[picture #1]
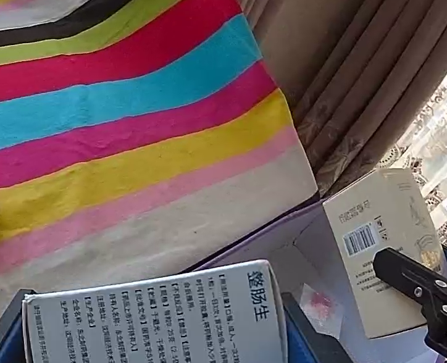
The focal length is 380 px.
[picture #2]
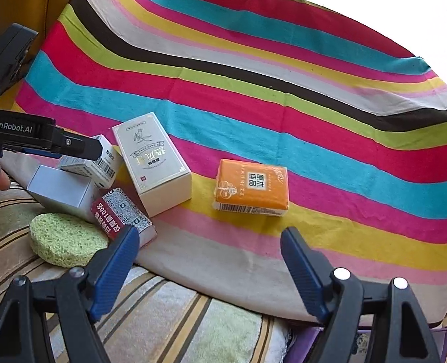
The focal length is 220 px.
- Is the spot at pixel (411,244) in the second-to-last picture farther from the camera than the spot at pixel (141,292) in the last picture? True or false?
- True.
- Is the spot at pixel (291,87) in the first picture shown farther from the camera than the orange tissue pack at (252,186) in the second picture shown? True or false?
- True.
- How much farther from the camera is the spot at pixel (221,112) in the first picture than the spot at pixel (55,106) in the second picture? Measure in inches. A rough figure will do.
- 6 inches.
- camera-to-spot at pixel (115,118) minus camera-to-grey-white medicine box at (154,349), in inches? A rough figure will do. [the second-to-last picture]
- 11 inches.
